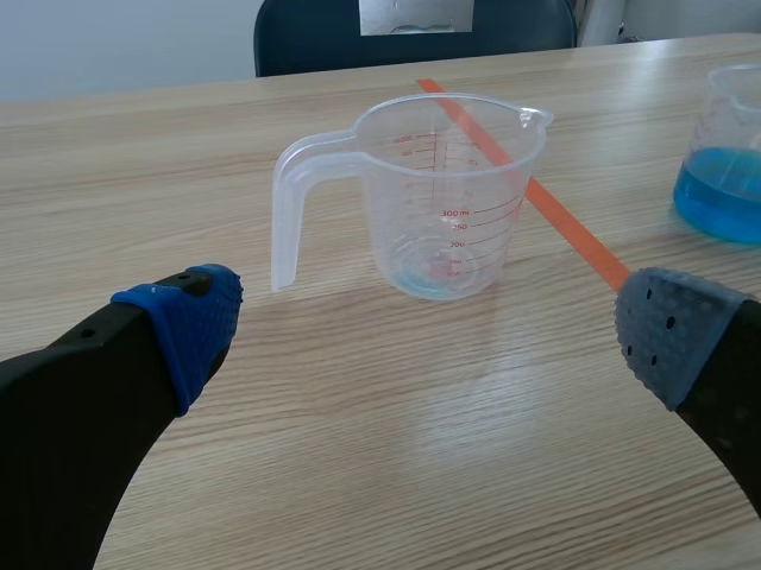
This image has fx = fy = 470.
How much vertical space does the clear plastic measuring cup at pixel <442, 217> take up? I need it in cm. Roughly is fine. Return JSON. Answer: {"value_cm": 9}
